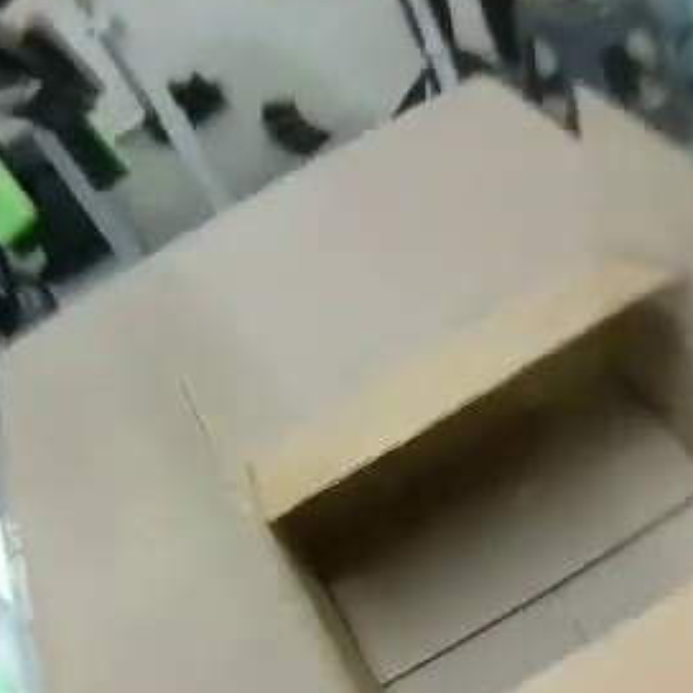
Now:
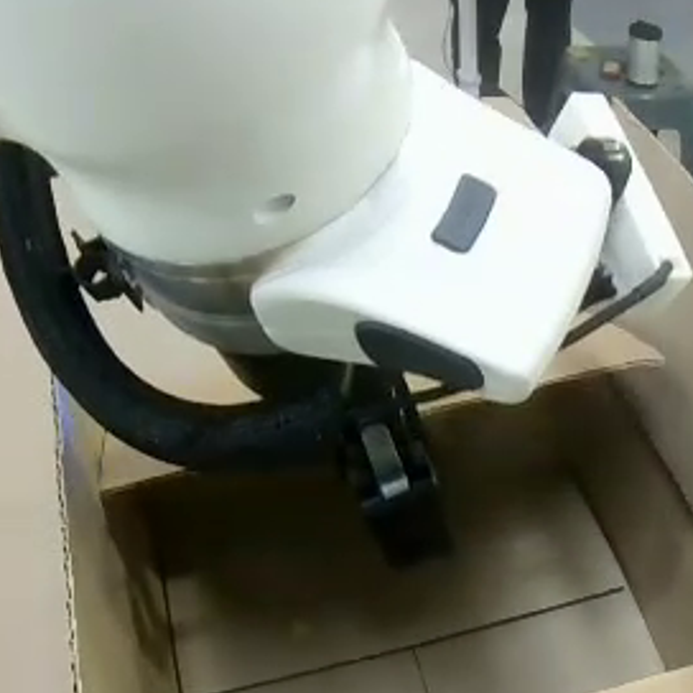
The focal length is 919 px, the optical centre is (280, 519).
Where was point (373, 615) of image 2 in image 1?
[511, 570]
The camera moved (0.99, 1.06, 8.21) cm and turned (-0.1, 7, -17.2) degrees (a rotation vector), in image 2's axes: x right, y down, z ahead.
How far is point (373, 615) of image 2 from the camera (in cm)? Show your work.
Same point in image 1: (511, 570)
Lens distortion: small
Without the rotation = (511, 570) rotated by (0.1, -7, 17.2) degrees = (372, 615)
Disparity in x = 372 − 373 = -1 px, too small to triangulate
Estimated depth ≈ 48.2 cm
